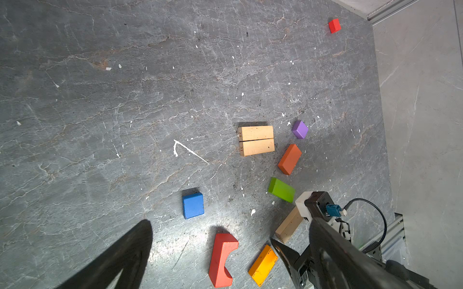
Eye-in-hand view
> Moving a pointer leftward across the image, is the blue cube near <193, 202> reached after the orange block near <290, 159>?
yes
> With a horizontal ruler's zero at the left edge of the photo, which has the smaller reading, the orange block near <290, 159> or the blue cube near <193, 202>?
the blue cube
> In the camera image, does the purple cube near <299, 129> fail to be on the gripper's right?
no
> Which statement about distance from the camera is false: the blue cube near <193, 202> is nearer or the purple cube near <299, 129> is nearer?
the purple cube is nearer
